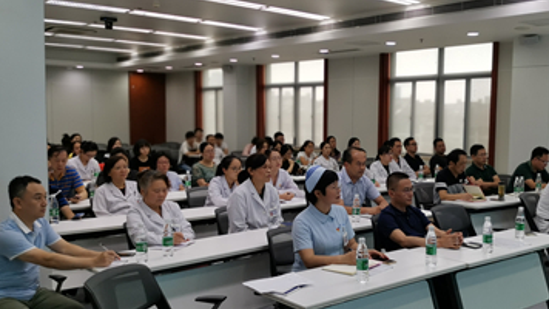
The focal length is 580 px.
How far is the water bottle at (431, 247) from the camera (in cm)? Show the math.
Endpoints: (431, 224), (431, 266)
Real span ≈ 24.8 cm
Span in pixels = 266 − 224 = 42 px
Distance from the camera = focal length × real span / span in pixels = 580 × 24.8 / 42 = 342.5 cm
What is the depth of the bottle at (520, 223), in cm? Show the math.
Endpoints: (521, 206), (519, 239)
Real span ≈ 23.7 cm
Span in pixels = √((521 − 519)² + (239 − 206)²) = 33 px
Distance from the camera = focal length × real span / span in pixels = 580 × 23.7 / 33 = 416.5 cm
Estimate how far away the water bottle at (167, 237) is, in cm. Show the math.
Endpoints: (168, 222), (168, 256)
Real span ≈ 19.9 cm
Span in pixels = 256 − 222 = 34 px
Distance from the camera = focal length × real span / span in pixels = 580 × 19.9 / 34 = 339.5 cm
